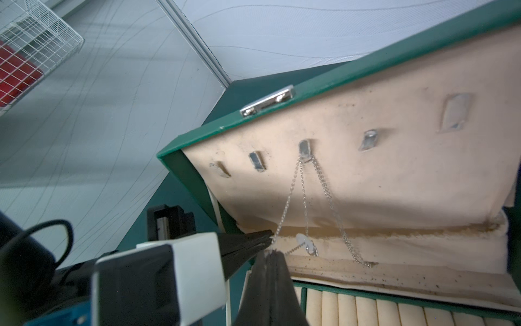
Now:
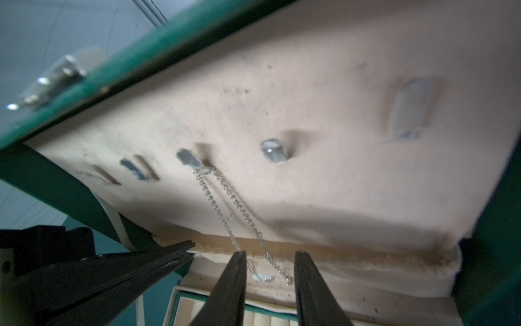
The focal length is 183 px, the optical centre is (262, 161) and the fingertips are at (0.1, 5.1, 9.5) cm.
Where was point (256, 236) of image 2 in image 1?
[333, 218]
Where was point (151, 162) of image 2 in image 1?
[265, 156]
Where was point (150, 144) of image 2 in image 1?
[272, 142]
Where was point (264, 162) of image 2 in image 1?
[352, 151]
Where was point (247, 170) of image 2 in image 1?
[337, 158]
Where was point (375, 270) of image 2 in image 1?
[435, 241]
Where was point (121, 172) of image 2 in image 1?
[237, 165]
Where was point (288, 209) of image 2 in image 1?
[362, 191]
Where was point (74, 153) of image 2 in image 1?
[209, 152]
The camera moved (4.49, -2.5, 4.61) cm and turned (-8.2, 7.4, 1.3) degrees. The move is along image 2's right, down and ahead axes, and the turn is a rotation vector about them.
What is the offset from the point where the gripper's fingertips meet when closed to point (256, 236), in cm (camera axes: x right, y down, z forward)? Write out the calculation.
In image 1: (333, 218)
Lens distortion: small
Without the rotation = (333, 218) rotated by (8.2, -7.4, -1.3) degrees = (306, 187)
Parallax in x = 306 − 256 = 50 px
Pixels from centre = 306 − 262 = 44 px
Depth = (focal length × move right − pixels from centre × move ahead) / parallax = (183 × 4.49 − 44 × 4.61) / 50 = (821.67 − 202.84) / 50 = 618.83 / 50 = 12.4 cm
Right of the camera ≈ -0.4 cm
Down from the camera ≈ 4.7 cm
From the fingertips = (right, down, depth) − fingertips = (-0.4, 4.7, 12.4) − (0.1, 5.1, 9.5) = (-0.5, -0.4, 2.9) cm
Between the fingers? no
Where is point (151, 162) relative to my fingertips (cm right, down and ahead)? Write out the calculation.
In image 1: (265, 156)
Lens distortion: small
Without the rotation = (265, 156) rotated by (8.2, -7.4, -1.3) degrees = (241, 130)
Parallax in x = 241 − 151 = 90 px
Pixels from centre = 241 − 262 = -21 px
Depth = (focal length × move right − pixels from centre × move ahead) / parallax = (183 × 4.49 − (-21) × 4.61) / 90 = (821.67 − (-96.81)) / 90 = 918.48 / 90 = 10.2 cm
Right of the camera = (x − centre x) × depth / focal length = (151 − 262) × 10.2 / 183 = -6.2 cm
Down from the camera = (y − centre y) × depth / focal length = (162 − 161) × 10.2 / 183 = 0.1 cm
From the fingertips = (right, down, depth) − fingertips = (-6.2, 0.1, 10.2) − (0.1, 5.1, 9.5) = (-6.3, -5.0, 0.7) cm
Between the fingers? no
